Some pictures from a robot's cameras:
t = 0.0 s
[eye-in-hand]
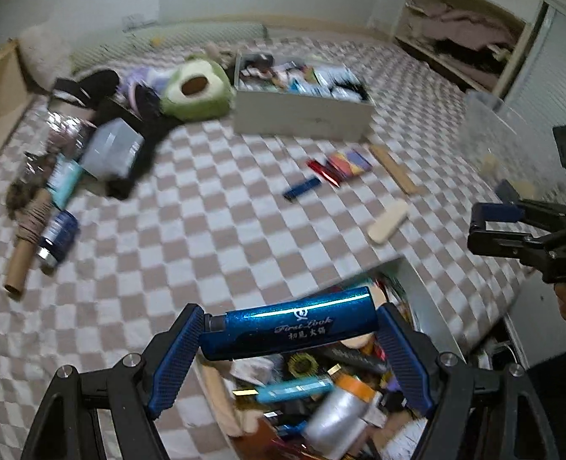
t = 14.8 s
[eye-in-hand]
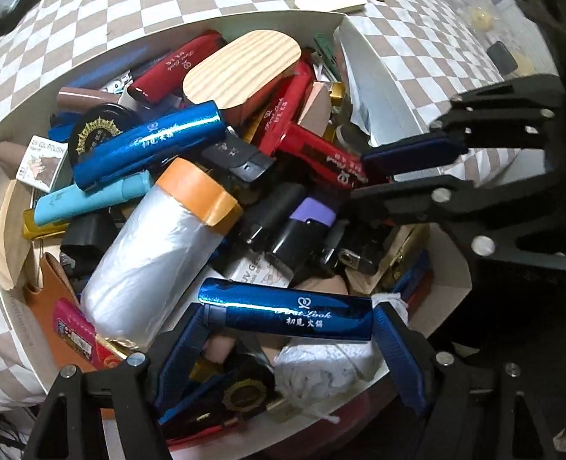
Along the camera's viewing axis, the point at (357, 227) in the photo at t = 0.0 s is 43.4 centimetres out.
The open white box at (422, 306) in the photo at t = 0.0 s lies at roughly 33.4 centimetres from the camera.
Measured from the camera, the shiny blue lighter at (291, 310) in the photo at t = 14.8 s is 10.8 centimetres away.
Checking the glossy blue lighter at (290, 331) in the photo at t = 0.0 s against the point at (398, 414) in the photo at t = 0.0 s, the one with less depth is the glossy blue lighter at (290, 331) in the photo at t = 0.0 s.
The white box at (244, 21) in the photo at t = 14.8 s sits 14.6 centimetres from the camera.
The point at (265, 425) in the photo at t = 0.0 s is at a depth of 22.0 centimetres.
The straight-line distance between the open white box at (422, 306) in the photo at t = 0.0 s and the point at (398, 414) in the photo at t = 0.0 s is 16.4 centimetres.
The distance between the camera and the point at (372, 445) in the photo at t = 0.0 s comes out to 21.2 centimetres.
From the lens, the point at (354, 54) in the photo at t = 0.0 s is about 99.7 centimetres away.
